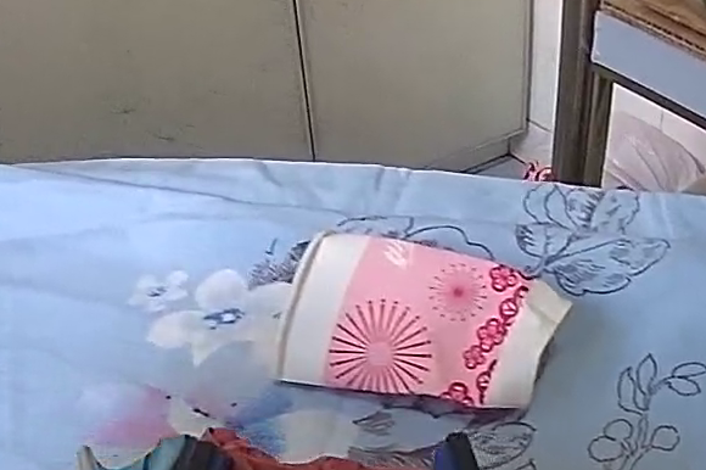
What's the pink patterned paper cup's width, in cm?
Roughly 4.6 centimeters.

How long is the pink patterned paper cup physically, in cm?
Roughly 8.2 centimeters.

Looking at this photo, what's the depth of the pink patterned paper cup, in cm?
Roughly 22.2 centimeters.

